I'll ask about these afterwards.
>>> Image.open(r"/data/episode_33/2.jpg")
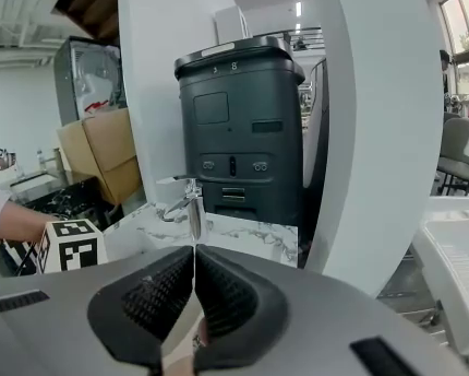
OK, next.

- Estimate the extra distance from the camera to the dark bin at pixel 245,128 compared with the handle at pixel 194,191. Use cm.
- approx. 29.3 centimetres
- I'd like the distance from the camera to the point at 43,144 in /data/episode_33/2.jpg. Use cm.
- approx. 150.0 centimetres
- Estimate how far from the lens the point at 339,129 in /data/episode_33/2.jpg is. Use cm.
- approx. 37.9 centimetres
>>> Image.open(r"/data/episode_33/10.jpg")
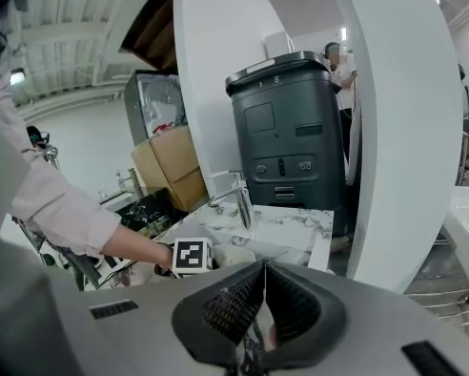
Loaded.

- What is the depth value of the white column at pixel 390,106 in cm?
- approx. 15.2 centimetres
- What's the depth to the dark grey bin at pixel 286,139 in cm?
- approx. 61.5 centimetres
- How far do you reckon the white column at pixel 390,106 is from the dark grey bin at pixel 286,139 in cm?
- approx. 47.0 centimetres
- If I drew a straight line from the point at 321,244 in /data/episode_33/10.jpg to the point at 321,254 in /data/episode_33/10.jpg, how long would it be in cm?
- approx. 2.5 centimetres
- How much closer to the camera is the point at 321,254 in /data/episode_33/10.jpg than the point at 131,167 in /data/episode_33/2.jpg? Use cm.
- 57.0 centimetres
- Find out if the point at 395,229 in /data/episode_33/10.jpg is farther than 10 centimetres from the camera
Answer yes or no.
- yes
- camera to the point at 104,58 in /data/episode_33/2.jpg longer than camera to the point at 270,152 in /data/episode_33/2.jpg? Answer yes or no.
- yes
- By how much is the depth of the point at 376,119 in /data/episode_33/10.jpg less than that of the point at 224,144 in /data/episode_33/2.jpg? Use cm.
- 51.4 centimetres
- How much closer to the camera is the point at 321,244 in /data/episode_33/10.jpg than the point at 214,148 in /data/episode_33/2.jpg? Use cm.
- 48.2 centimetres
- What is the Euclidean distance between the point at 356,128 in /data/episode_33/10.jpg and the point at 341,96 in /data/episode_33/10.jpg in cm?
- approx. 61.6 centimetres
